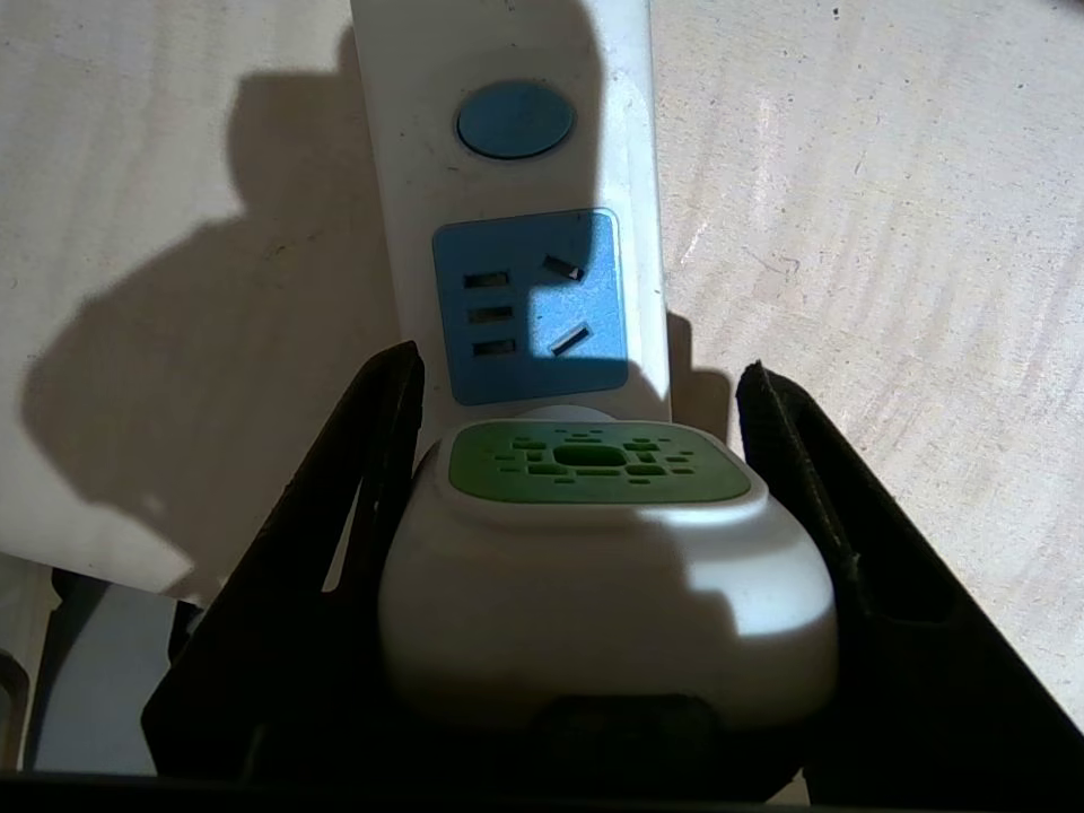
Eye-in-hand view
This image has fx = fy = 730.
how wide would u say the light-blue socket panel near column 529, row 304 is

Probably around 31 millimeters.

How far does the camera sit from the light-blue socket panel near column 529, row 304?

The depth is 121 millimeters.

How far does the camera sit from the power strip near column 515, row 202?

Estimated at 120 millimeters.

